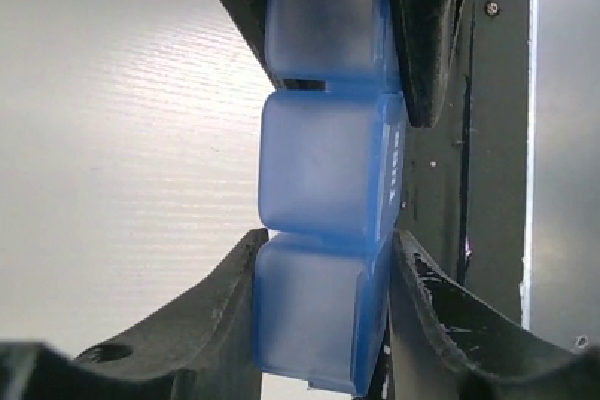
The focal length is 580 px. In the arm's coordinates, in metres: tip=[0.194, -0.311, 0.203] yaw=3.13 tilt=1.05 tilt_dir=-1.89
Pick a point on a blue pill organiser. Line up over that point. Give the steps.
Blue pill organiser: pixel (334, 140)
Going straight down, the gripper lands at: (171, 235)
Offset right in the picture ≈ -0.021 m, after correcting for the viewing angle (in raw pixels, the point is right of the landing spot)
Offset up in the picture ≈ 0.019 m
Picture right, in the arm's axes = (cos(yaw), sin(yaw)) = (cos(3.13), sin(3.13)) = (-1.000, 0.012)
Picture up, in the arm's axes = (-sin(yaw), cos(yaw)) = (-0.012, -1.000)
Move = offset right * picture right + offset up * picture up = -0.021 * (-1.000, 0.012) + 0.019 * (-0.012, -1.000) = (0.021, -0.019) m
Goal = tip + move = (0.194, -0.311) + (0.021, -0.019) = (0.215, -0.330) m
Distance to move = sqrt(0.021^2 + (-0.019)^2) = 0.028 m
Lined up already (within 0.02 m)? 0.028 >= 0.02, so no
